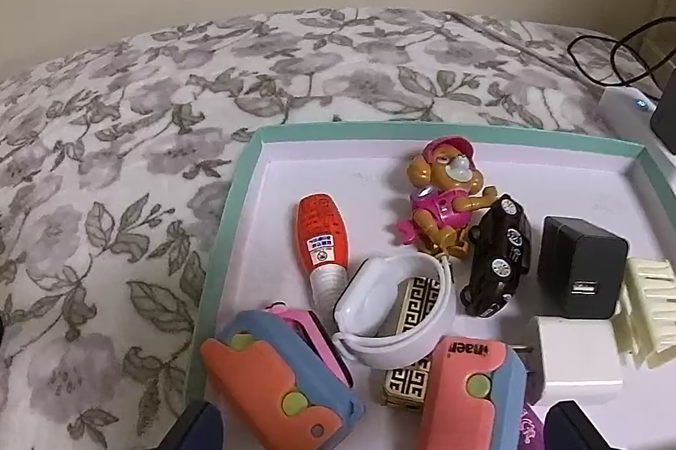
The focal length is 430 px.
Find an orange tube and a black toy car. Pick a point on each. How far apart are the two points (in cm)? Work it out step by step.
Orange tube: at (323, 245), depth ~ 22.3 cm
Black toy car: at (499, 255), depth ~ 20.7 cm
Gap across the image ~ 8.9 cm
Depth gap = 22.3 - 20.7 = 1.6 cm
Total distance = sqrt(gap across the image**2 + depth gap**2) = sqrt(8.9**2 + 1.6**2) = 9.0 cm
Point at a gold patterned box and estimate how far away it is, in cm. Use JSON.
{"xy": [414, 360], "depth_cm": 18.7}
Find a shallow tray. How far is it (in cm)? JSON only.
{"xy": [226, 228], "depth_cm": 22.6}
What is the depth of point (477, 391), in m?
0.172
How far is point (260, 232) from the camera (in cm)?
25.5
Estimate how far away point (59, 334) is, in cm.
21.6
